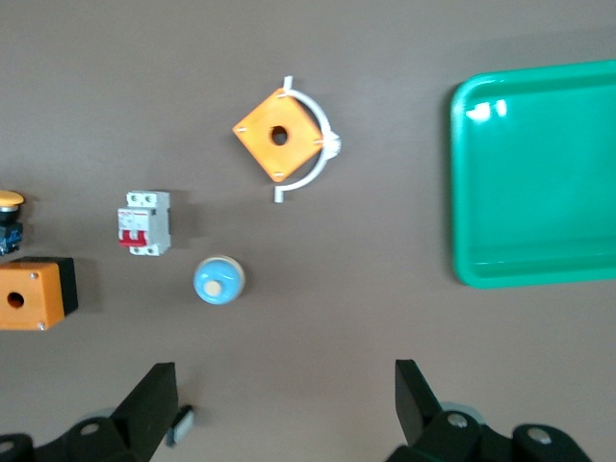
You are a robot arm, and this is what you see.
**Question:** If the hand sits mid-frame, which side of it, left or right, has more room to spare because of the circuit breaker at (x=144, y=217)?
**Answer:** right

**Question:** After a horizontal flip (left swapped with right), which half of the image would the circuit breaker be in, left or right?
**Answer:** right

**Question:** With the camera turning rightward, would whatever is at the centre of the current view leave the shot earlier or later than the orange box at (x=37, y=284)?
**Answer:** later

